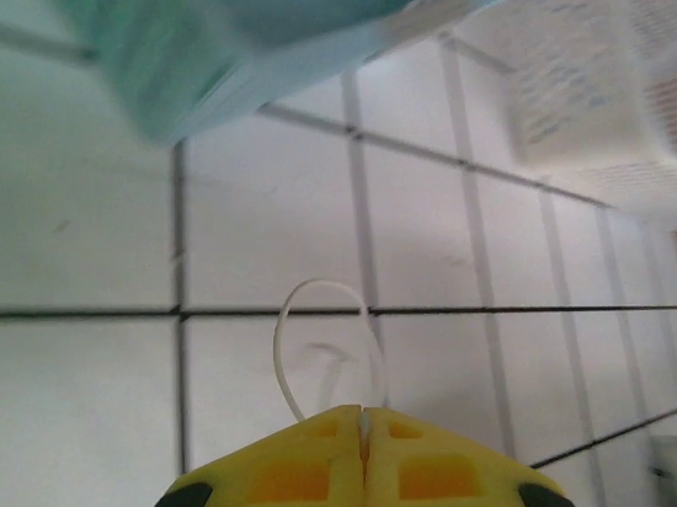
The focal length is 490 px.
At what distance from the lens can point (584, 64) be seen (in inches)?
12.49

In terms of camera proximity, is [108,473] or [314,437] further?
[108,473]

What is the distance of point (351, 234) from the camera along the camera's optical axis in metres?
0.254

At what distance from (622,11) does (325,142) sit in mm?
204

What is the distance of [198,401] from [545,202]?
12.39 inches

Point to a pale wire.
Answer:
[321, 282]

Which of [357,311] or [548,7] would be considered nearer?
[357,311]

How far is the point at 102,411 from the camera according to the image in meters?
0.167

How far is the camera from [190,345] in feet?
0.623

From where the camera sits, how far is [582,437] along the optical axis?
0.345 m

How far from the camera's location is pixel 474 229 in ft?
1.053

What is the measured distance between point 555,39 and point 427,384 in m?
0.263

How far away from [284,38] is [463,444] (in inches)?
9.18

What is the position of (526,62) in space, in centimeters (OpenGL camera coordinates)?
(14.6, 14.9, -37.4)

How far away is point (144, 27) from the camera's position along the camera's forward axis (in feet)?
0.508

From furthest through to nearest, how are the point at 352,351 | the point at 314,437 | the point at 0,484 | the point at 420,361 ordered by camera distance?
the point at 420,361
the point at 352,351
the point at 0,484
the point at 314,437

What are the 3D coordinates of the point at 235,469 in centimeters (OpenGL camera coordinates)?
(-1.4, -3.0, -6.8)

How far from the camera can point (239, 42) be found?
0.133 metres
